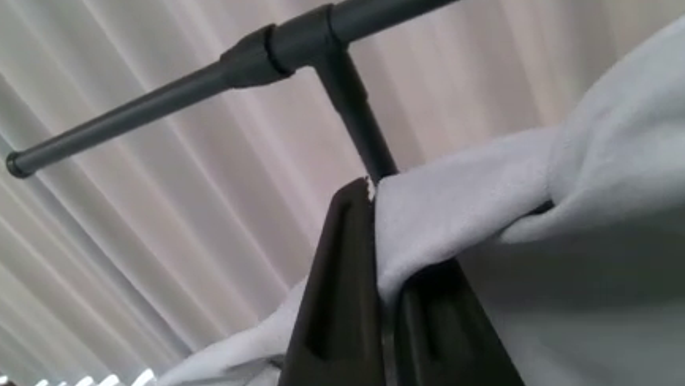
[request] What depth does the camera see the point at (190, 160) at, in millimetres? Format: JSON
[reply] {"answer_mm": 1321}
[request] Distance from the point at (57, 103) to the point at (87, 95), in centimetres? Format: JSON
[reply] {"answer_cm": 10.9}
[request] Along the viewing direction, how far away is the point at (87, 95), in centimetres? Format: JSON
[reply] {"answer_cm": 123.6}
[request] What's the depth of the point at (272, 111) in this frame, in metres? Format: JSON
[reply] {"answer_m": 1.178}
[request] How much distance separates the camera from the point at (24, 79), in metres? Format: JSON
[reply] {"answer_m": 1.254}
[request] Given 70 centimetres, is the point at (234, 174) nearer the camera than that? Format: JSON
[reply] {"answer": false}
